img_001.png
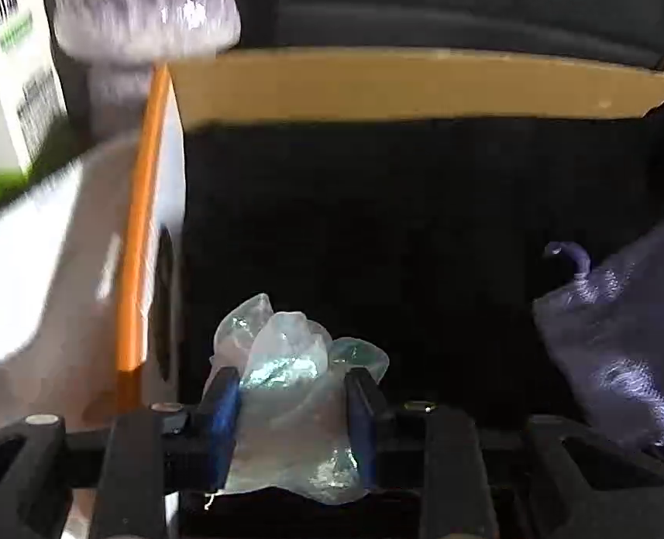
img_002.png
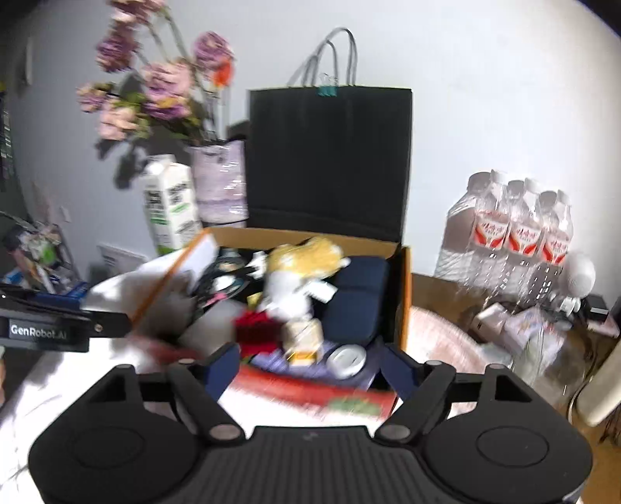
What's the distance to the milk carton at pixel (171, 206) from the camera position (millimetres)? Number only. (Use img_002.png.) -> 467
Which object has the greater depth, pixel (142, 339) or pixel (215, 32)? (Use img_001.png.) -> pixel (215, 32)
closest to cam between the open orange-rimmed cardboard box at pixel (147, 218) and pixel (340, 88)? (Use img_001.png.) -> open orange-rimmed cardboard box at pixel (147, 218)
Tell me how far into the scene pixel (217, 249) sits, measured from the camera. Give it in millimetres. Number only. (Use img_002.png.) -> 463
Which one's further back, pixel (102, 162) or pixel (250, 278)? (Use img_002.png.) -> pixel (102, 162)
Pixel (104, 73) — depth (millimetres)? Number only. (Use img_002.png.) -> 521
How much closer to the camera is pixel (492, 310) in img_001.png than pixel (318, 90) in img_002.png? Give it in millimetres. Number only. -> 86
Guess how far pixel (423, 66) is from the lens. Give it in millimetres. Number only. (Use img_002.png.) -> 319
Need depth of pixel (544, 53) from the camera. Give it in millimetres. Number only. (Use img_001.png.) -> 310
